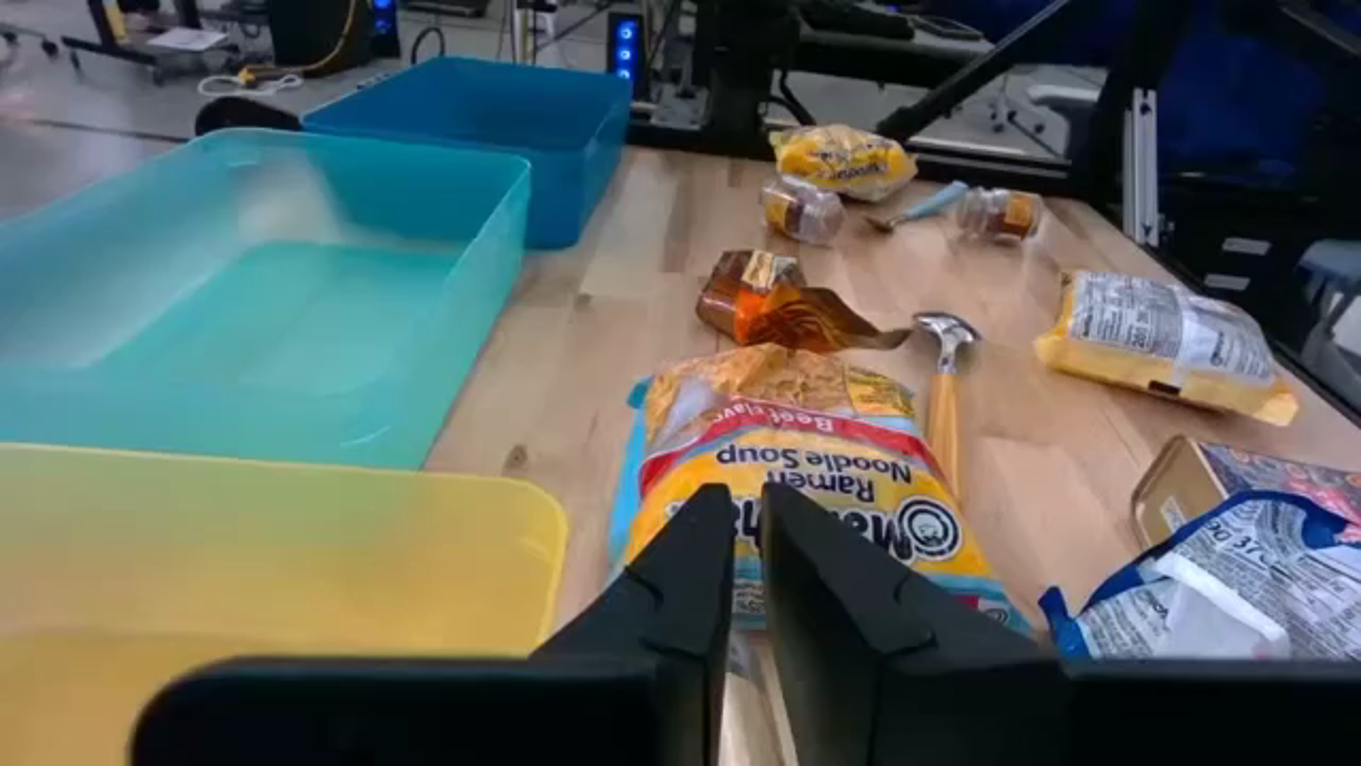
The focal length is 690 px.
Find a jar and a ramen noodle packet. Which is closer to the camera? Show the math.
Jar: pixel (1000, 213), depth ≈ 55.2 cm
Ramen noodle packet: pixel (1140, 337), depth ≈ 37.3 cm
Comparison: 37.3 < 55.2
Closer to the camera: ramen noodle packet
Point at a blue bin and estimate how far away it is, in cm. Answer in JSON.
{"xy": [536, 113], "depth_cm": 65.1}
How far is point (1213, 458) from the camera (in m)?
0.264
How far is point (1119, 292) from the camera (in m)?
0.403
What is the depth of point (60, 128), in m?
2.973
